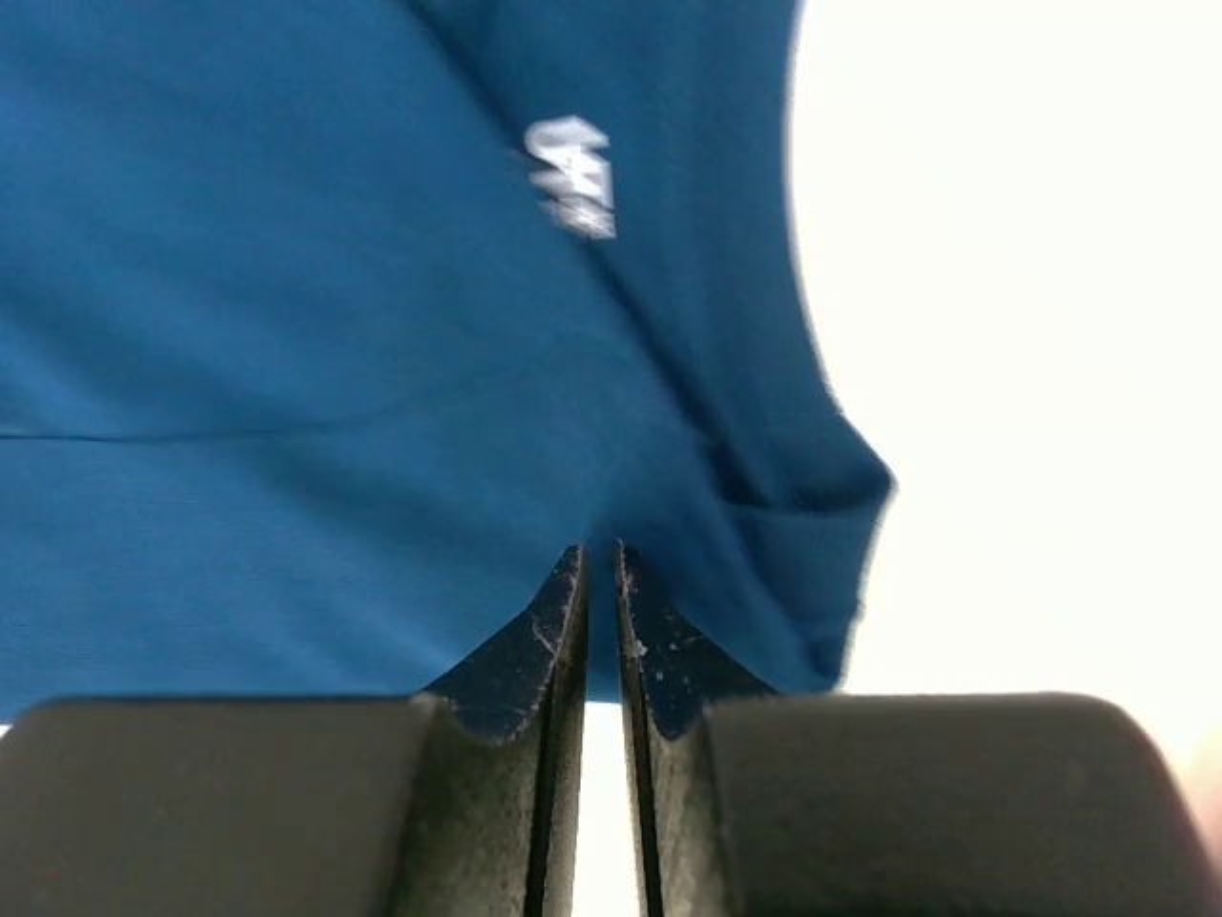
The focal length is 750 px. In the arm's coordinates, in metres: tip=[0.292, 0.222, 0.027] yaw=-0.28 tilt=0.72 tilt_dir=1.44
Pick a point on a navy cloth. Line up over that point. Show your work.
Navy cloth: pixel (325, 386)
Where the gripper would land: (599, 560)
Error right in the picture ≈ -0.054 m
Error up in the picture ≈ 0.035 m
Picture right, in the arm's axes = (cos(yaw), sin(yaw)) = (cos(-0.28), sin(-0.28)) = (0.961, -0.276)
Picture up, in the arm's axes = (-sin(yaw), cos(yaw)) = (0.276, 0.961)
Move = error right × picture right + error up × picture up = -0.054 × (0.961, -0.276) + 0.035 × (0.276, 0.961) = (-0.042, 0.049) m
Target = tip + move = (0.292, 0.222) + (-0.042, 0.049) = (0.250, 0.271) m
Length of the move = √((-0.042)² + 0.049²) = 0.065 m
Already lined up (within 0.02 m)? 0.065 ≥ 0.02, so no
